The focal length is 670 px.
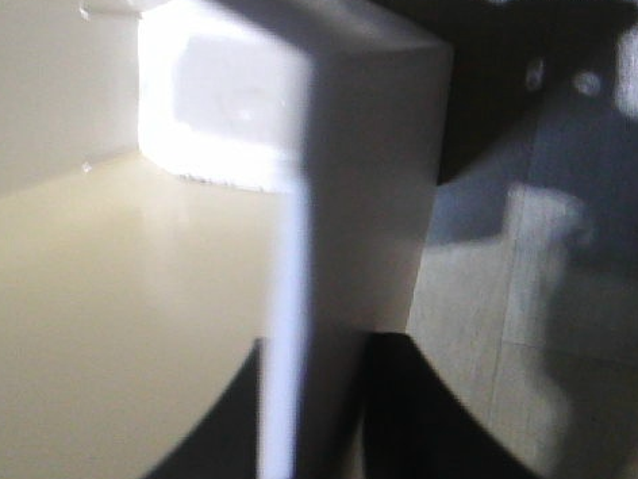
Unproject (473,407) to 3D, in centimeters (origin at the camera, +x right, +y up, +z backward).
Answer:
(14.8, -16.0, -64.5)

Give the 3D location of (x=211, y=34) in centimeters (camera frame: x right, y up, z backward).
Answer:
(-9.2, 17.7, -57.5)

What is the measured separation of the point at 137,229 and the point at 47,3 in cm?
15.1

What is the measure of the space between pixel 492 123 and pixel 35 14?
0.362m

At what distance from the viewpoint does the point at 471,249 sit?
600 millimetres

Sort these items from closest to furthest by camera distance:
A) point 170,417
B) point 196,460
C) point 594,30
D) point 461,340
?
point 196,460
point 170,417
point 594,30
point 461,340

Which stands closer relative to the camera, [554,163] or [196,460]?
[196,460]

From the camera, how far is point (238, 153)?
1.965 feet

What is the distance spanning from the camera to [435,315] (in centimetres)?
62.2

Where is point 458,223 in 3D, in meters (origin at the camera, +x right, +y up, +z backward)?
(0.125, 0.014, -0.596)

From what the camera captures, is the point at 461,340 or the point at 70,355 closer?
the point at 70,355

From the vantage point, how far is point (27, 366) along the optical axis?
29.3cm

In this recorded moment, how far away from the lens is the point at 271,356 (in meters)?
0.082

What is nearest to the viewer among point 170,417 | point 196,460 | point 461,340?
point 196,460

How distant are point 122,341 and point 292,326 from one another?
10.33 inches

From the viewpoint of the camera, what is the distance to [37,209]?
0.443 m

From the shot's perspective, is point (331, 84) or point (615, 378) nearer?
point (331, 84)

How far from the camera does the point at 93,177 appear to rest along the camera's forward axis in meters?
0.520

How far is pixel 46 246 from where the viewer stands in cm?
40.7

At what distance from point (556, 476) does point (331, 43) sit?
627mm

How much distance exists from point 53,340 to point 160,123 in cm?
32.9

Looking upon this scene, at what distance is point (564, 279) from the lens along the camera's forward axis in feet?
1.935

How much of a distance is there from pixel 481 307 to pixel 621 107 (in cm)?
20.8
